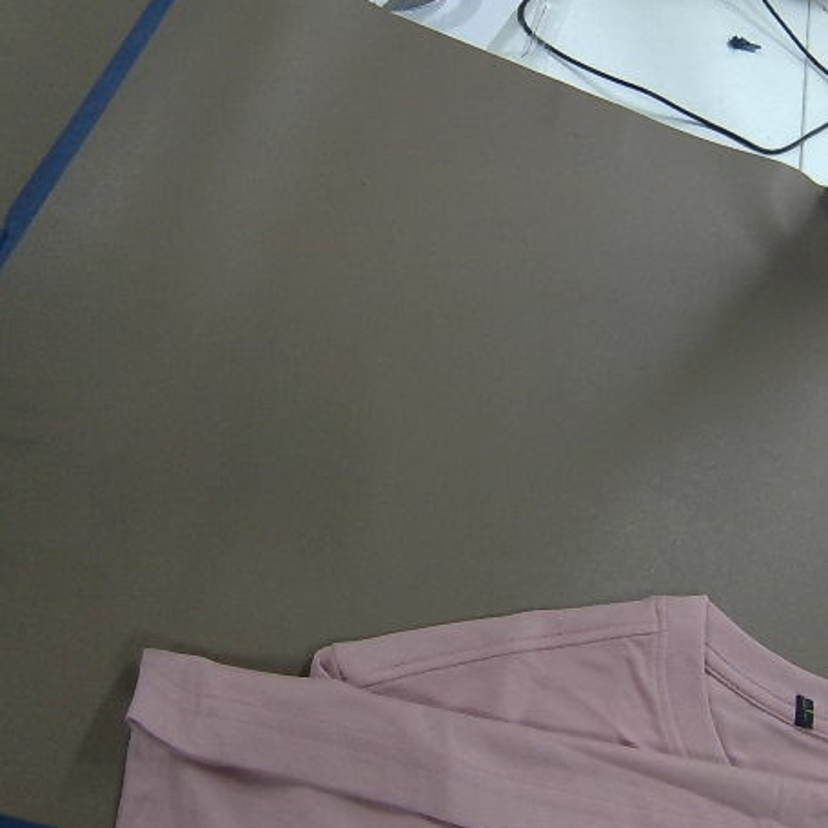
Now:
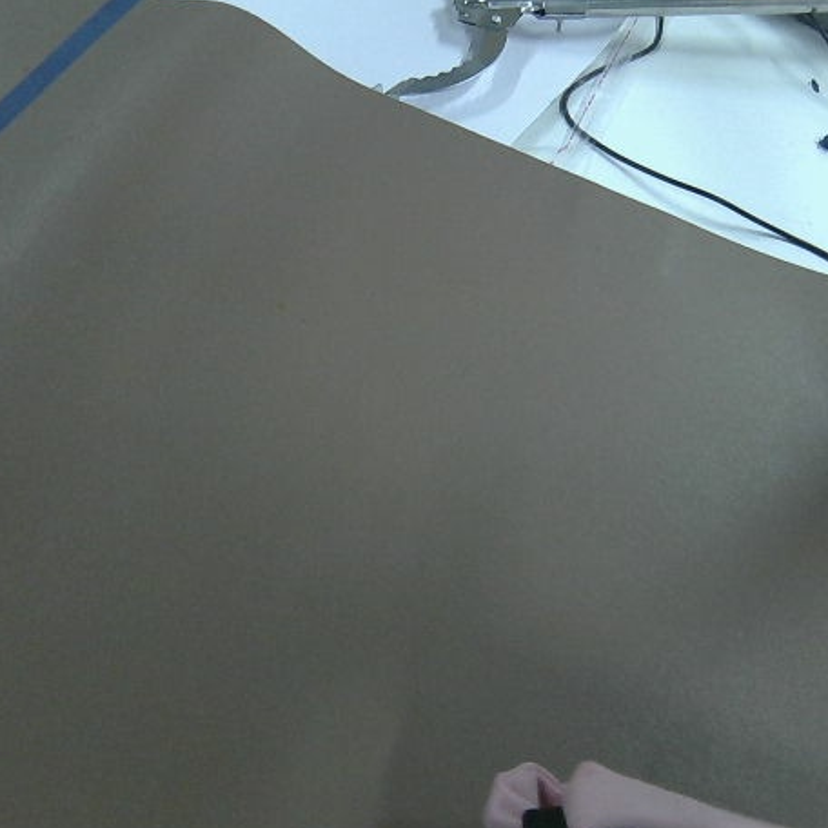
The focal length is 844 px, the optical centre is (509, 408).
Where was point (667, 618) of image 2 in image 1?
[643, 380]
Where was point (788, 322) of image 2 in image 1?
[713, 185]
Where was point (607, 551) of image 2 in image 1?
[602, 340]
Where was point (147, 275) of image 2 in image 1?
[268, 163]
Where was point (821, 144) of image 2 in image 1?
[730, 43]
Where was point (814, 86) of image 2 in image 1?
out of view
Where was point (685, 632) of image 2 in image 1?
[655, 388]
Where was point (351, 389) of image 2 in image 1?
[421, 240]
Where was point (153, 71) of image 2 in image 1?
[234, 6]
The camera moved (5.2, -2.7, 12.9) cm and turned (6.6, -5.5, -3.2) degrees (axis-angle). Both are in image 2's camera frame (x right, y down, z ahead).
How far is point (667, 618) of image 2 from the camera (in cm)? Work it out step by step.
Match in image 1: (643, 380)
Lens distortion: small
With the camera's turn undone = (643, 380) rotated by (-6.6, 5.5, 3.2) degrees = (727, 488)
Parallax in y = 488 − 618 = -130 px
Pixels from centre = 488 − 408 = 80 px
Depth = (focal length × move down − pixels from centre × move ahead) / parallax = (844 × (-2.7) − 80 × 12.9) / (-130) = (-2278.8 − 1032) / (-130) = -3310.8 / (-130) = 25.5 cm
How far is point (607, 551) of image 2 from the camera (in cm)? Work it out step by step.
Match in image 1: (602, 340)
Lens distortion: small
With the camera's turn undone = (602, 340) rotated by (-6.6, 5.5, 3.2) degrees = (686, 445)
Parallax in y = 445 − 551 = -106 px
Pixels from centre = 445 − 408 = 37 px
Depth = (focal length × move down − pixels from centre × move ahead) / parallax = (844 × (-2.7) − 37 × 12.9) / (-106) = (-2278.8 − 477.3) / (-106) = -2756.1 / (-106) = 26.0 cm
